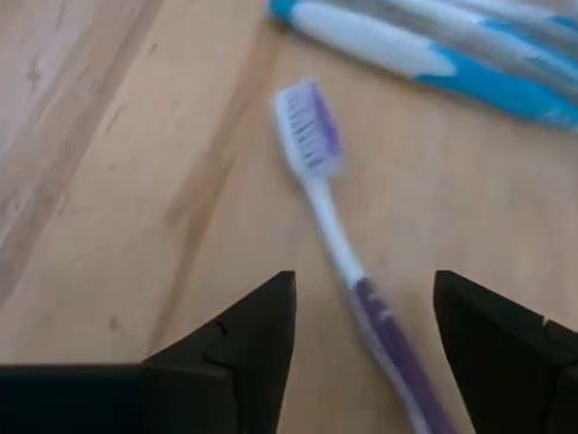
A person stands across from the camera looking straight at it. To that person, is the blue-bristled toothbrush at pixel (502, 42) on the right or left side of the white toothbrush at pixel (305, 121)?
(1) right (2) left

(2)

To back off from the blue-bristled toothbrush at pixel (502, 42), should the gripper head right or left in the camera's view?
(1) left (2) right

(1)

